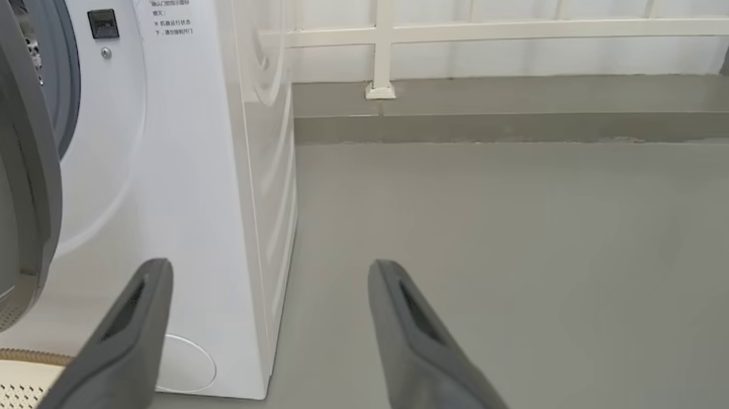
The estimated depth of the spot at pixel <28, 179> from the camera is 0.238 metres.
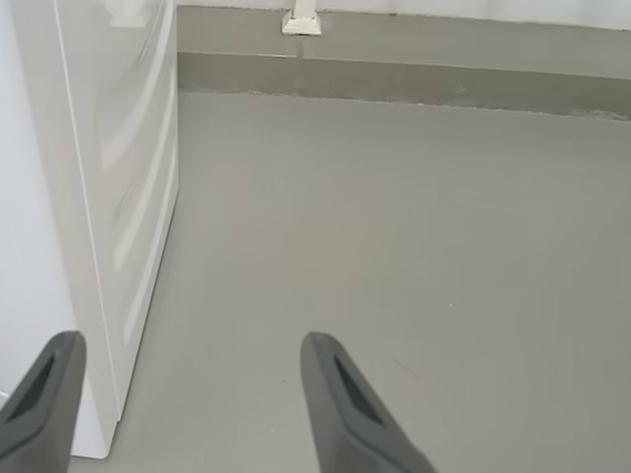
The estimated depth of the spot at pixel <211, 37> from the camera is 0.919 metres.
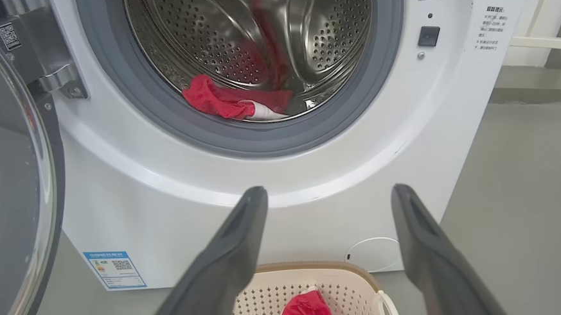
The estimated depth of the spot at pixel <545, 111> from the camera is 0.986 metres.
